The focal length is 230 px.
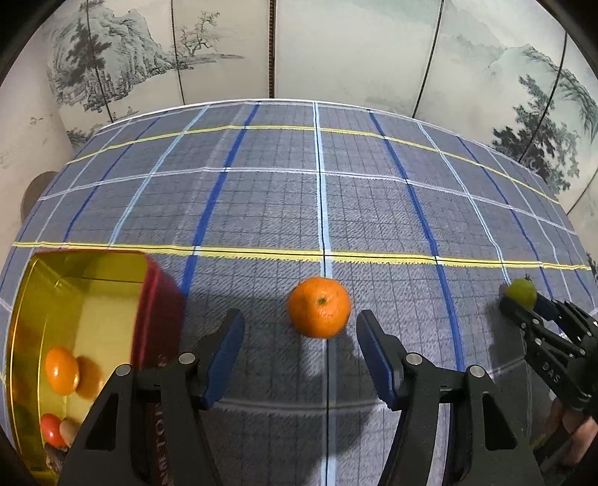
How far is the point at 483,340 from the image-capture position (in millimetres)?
137

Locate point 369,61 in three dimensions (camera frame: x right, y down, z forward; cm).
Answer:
(21.4, -58.9, 49.7)

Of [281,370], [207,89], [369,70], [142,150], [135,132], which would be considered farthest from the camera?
[207,89]

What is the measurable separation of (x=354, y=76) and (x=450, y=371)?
78.3cm

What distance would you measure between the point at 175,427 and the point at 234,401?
0.086 meters

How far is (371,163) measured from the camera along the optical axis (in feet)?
0.832

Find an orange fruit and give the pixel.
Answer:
(62,370)

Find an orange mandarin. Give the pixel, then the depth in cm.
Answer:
(320, 312), 12.4 cm

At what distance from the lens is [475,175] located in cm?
27.8

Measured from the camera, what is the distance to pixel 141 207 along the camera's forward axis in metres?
0.200

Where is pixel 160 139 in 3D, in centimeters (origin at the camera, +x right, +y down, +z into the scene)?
(-21.9, -17.9, 28.2)

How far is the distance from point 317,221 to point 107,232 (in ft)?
0.722

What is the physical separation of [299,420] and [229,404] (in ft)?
0.143

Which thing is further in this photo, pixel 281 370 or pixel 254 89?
pixel 254 89

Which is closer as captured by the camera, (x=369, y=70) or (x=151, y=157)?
(x=151, y=157)

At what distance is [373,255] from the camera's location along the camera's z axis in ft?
0.588

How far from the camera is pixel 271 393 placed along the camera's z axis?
0.120 m

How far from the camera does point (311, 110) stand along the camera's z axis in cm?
34.0

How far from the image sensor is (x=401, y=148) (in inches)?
11.29
